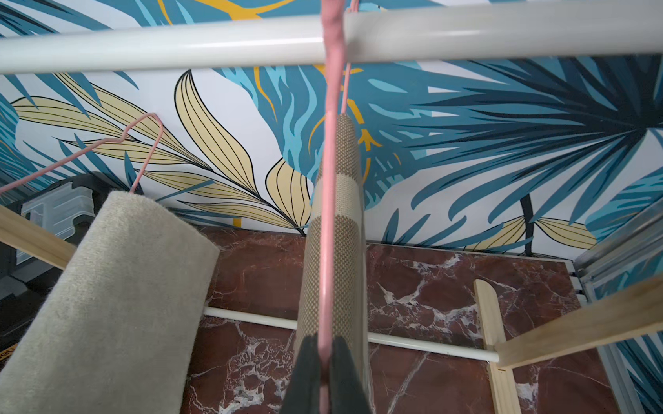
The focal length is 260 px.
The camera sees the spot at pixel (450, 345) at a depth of 16.4 inches.
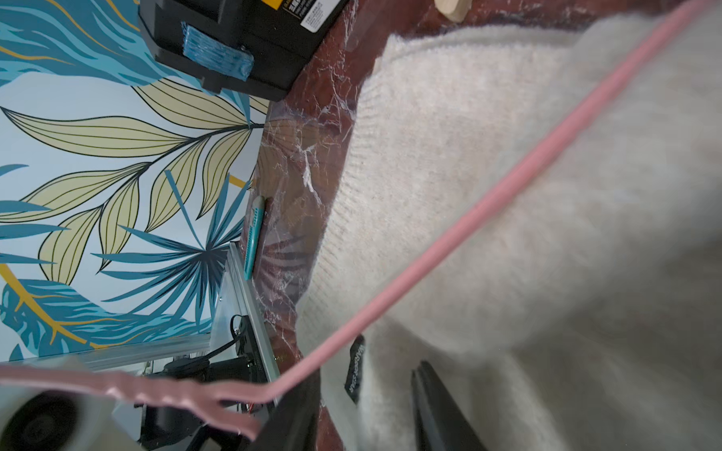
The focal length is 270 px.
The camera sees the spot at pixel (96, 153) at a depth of 18.2 inches.
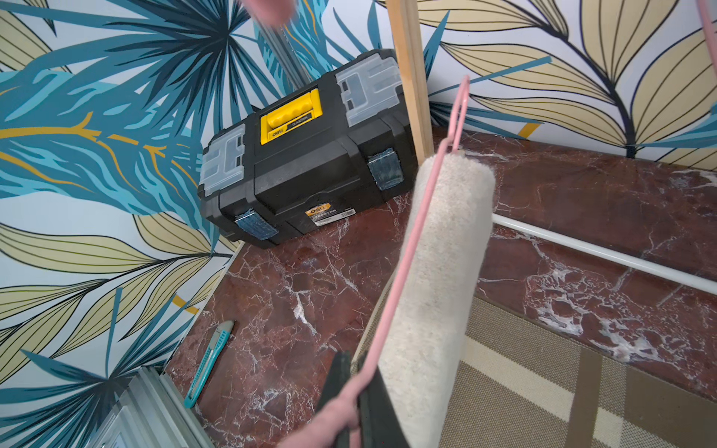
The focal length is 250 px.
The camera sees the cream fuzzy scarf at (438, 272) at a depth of 6.9 inches.
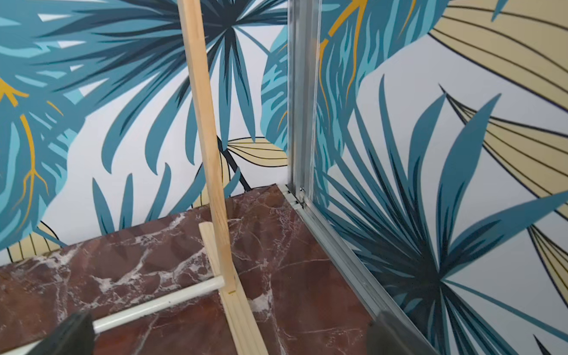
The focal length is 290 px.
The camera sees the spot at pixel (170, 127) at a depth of 16.7 inches.
